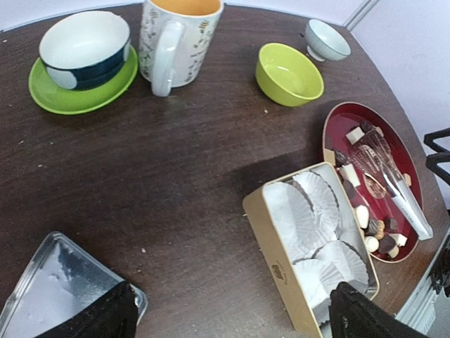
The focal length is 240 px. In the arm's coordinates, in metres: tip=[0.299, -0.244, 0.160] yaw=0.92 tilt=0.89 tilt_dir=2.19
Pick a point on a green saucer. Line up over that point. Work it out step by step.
Green saucer: pixel (53, 98)
Spot straight below the gripper: (183, 283)
Gap right in the image ≈ -0.187 m
Gap up in the image ≈ 0.187 m
Image right, in the arm's axes = (cos(yaw), sin(yaw)) = (cos(0.92), sin(0.92)) = (0.606, 0.796)
Image up, in the arm's axes = (-sin(yaw), cos(yaw)) = (-0.796, 0.606)
Move = gap right × image right + gap up × image up = -0.187 × (0.606, 0.796) + 0.187 × (-0.796, 0.606) = (-0.262, -0.036) m
Goal = tip + move = (0.299, -0.244) + (-0.262, -0.036) = (0.037, -0.280) m
Distance to move = √((-0.262)² + (-0.036)²) = 0.264 m
Lined up to begin with (within 0.02 m)? 0.264 ≥ 0.02, so no
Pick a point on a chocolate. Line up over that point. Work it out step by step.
Chocolate: pixel (388, 243)
Spot straight below the gripper: (183, 283)
Gap right in the image ≈ 0.314 m
Gap up in the image ≈ 0.039 m
Image right, in the arm's axes = (cos(yaw), sin(yaw)) = (cos(0.92), sin(0.92)) = (0.606, 0.796)
Image up, in the arm's axes = (-sin(yaw), cos(yaw)) = (-0.796, 0.606)
Move = gap right × image right + gap up × image up = 0.314 × (0.606, 0.796) + 0.039 × (-0.796, 0.606) = (0.159, 0.274) m
Goal = tip + move = (0.299, -0.244) + (0.159, 0.274) = (0.458, 0.030) m
Distance to move = √(0.159² + 0.274²) = 0.317 m
Lined up to begin with (within 0.02 m)? 0.317 ≥ 0.02, so no
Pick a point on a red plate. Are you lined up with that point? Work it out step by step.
Red plate: pixel (346, 116)
Spot straight below the gripper: (183, 283)
Gap right in the image ≈ 0.278 m
Gap up in the image ≈ 0.279 m
Image right, in the arm's axes = (cos(yaw), sin(yaw)) = (cos(0.92), sin(0.92)) = (0.606, 0.796)
Image up, in the arm's axes = (-sin(yaw), cos(yaw)) = (-0.796, 0.606)
Move = gap right × image right + gap up × image up = 0.278 × (0.606, 0.796) + 0.279 × (-0.796, 0.606) = (-0.054, 0.390) m
Goal = tip + move = (0.299, -0.244) + (-0.054, 0.390) = (0.245, 0.146) m
Distance to move = √((-0.054)² + 0.390²) = 0.394 m
Lined up (within 0.02 m)? 0.394 ≥ 0.02, so no
